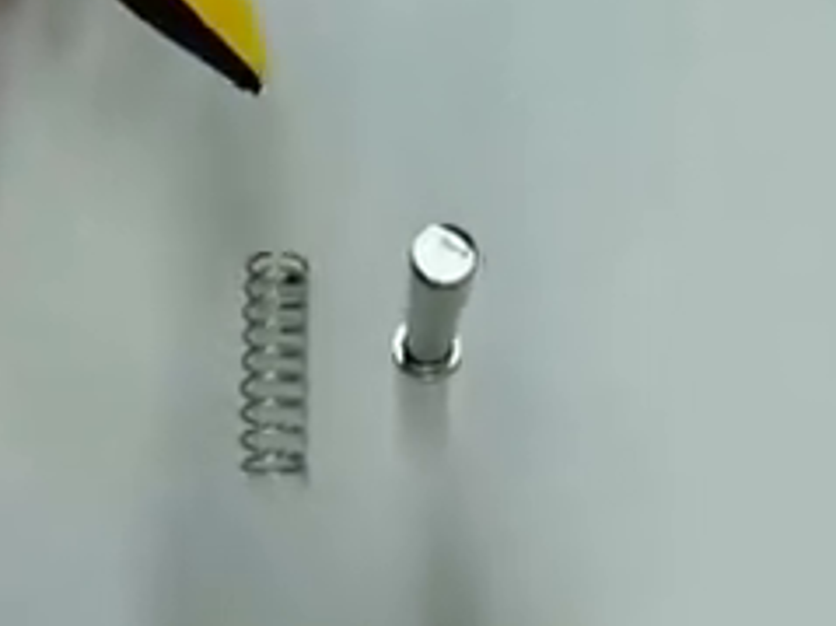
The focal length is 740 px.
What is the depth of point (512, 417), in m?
0.180
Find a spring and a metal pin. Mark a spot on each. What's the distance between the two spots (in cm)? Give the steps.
Spring: at (274, 365), depth ≈ 18.1 cm
Metal pin: at (445, 257), depth ≈ 12.7 cm
Difference across the image ≈ 4.4 cm
Depth difference = 18.1 − 12.7 = 5.4 cm
Distance = √(difference across the image² + depth difference²) = √(4.4² + 5.4²) = 7.0 cm
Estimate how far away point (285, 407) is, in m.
0.178
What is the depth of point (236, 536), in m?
0.169
